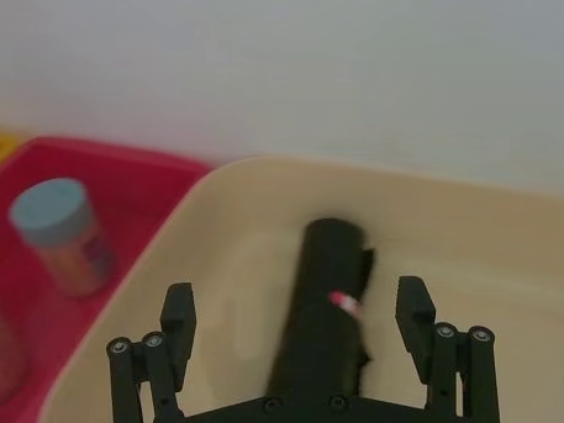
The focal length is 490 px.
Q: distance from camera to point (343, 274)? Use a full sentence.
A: Along the camera's viewing axis, point (343, 274) is 31.8 cm out.
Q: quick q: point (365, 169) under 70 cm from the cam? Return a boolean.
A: True
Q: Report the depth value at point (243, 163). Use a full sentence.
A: The camera is separated from point (243, 163) by 34.7 cm.
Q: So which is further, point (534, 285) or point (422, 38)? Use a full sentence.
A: Between point (534, 285) and point (422, 38), the one lying at greater depth is point (534, 285).
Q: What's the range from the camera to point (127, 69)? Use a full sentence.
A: The distance from the camera to point (127, 69) is 36.1 cm.
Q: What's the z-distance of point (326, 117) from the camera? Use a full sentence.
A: The estimated depth of point (326, 117) from the camera is 33.0 cm.
